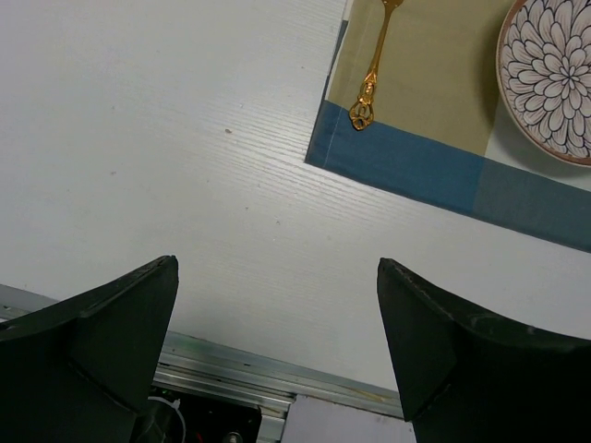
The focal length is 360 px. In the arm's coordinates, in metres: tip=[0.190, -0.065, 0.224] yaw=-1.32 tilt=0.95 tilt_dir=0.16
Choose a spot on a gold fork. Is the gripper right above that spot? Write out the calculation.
Gold fork: pixel (362, 111)
Going straight down, the gripper lands at: (257, 253)
Error right in the image ≈ 0.106 m
Error up in the image ≈ 0.148 m
Image right, in the arm's axes = (cos(yaw), sin(yaw)) = (cos(-1.32), sin(-1.32)) = (0.248, -0.969)
Image up, in the arm's axes = (-sin(yaw), cos(yaw)) = (0.969, 0.248)
Move = error right × image right + error up × image up = 0.106 × (0.248, -0.969) + 0.148 × (0.969, 0.248) = (0.170, -0.066) m
New position = tip + move = (0.190, -0.065) + (0.170, -0.066) = (0.360, -0.131) m
Distance to move = √(0.170² + (-0.066)²) = 0.182 m
Lined up (within 0.02 m)? 0.182 ≥ 0.02, so no
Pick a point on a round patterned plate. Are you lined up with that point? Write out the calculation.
Round patterned plate: pixel (545, 39)
Going straight down, the gripper lands at: (257, 253)
Error right in the image ≈ 0.306 m
Error up in the image ≈ 0.231 m
Image right, in the arm's axes = (cos(yaw), sin(yaw)) = (cos(-1.32), sin(-1.32)) = (0.248, -0.969)
Image up, in the arm's axes = (-sin(yaw), cos(yaw)) = (0.969, 0.248)
Move = error right × image right + error up × image up = 0.306 × (0.248, -0.969) + 0.231 × (0.969, 0.248) = (0.300, -0.239) m
New position = tip + move = (0.190, -0.065) + (0.300, -0.239) = (0.490, -0.304) m
Distance to move = √(0.300² + (-0.239)²) = 0.384 m
Lined up (within 0.02 m)? 0.384 ≥ 0.02, so no
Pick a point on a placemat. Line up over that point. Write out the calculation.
Placemat: pixel (444, 147)
Going straight down, the gripper lands at: (257, 253)
Error right in the image ≈ 0.194 m
Error up in the image ≈ 0.112 m
Image right, in the arm's axes = (cos(yaw), sin(yaw)) = (cos(-1.32), sin(-1.32)) = (0.248, -0.969)
Image up, in the arm's axes = (-sin(yaw), cos(yaw)) = (0.969, 0.248)
Move = error right × image right + error up × image up = 0.194 × (0.248, -0.969) + 0.112 × (0.969, 0.248) = (0.157, -0.160) m
New position = tip + move = (0.190, -0.065) + (0.157, -0.160) = (0.347, -0.225) m
Distance to move = √(0.157² + (-0.160)²) = 0.224 m
Lined up before moving (within 0.02 m)? 0.224 ≥ 0.02, so no
